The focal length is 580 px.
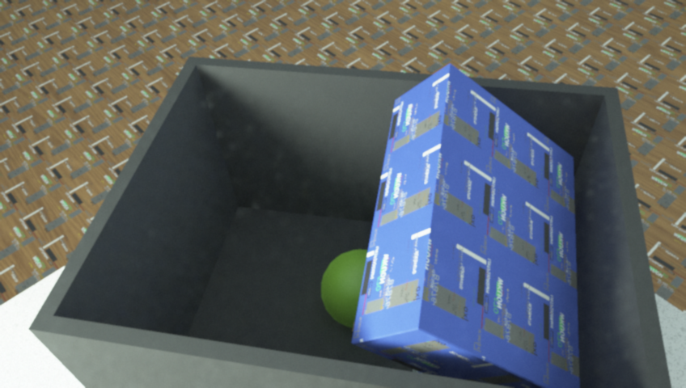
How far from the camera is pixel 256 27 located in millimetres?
2514

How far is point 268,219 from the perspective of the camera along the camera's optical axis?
71.2 centimetres

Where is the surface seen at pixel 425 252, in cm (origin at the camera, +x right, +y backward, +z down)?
(5.3, -36.9, 3.7)

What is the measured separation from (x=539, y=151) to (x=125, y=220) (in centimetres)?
34.7

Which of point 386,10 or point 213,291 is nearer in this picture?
point 213,291

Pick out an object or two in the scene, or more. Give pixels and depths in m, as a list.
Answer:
- box (472, 243): 0.397 m

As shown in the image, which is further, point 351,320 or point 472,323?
point 351,320

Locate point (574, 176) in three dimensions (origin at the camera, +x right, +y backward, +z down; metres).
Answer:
(0.232, -0.582, -0.017)

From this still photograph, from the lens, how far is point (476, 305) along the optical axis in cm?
37.9

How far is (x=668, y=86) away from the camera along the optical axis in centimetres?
212.1

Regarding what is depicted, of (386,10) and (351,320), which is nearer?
(351,320)

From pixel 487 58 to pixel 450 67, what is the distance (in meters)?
1.943

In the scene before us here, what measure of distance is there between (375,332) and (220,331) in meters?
0.291

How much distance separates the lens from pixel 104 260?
44.3cm

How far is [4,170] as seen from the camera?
6.609 feet

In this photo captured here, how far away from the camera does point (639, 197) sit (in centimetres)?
179.0

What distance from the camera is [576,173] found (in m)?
0.577

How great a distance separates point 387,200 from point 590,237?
7.57 inches
